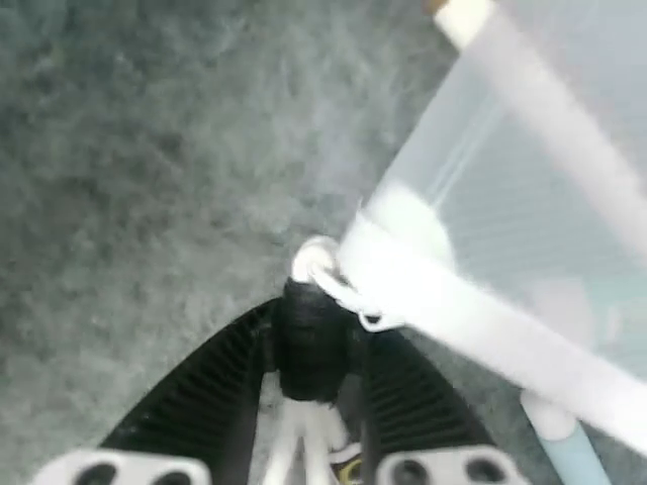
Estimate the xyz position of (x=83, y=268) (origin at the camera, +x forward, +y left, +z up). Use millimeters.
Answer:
(117, 64, -6)

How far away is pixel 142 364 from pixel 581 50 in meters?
0.136

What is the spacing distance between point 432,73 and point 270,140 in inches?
1.61

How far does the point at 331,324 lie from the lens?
0.387 feet

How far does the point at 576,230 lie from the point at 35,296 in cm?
14.1

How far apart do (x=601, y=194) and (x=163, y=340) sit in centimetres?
12.0

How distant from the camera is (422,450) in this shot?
80 millimetres

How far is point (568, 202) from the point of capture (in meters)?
0.116

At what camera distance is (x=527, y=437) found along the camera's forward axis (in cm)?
13.6

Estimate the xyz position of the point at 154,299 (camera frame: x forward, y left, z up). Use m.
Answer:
(0.120, 0.047, -0.015)

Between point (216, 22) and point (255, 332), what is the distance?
0.073 m

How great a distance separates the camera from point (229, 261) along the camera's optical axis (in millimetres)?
118

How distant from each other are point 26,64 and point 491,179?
11.2 cm

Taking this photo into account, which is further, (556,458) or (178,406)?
(556,458)

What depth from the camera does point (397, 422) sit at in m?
0.087

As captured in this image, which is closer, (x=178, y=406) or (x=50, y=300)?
(x=178, y=406)

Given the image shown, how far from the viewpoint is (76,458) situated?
72 mm

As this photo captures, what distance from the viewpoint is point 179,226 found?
0.115 m

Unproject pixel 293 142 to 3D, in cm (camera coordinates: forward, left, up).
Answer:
(10.9, 0.9, 2.4)

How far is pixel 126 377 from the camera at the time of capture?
0.414ft
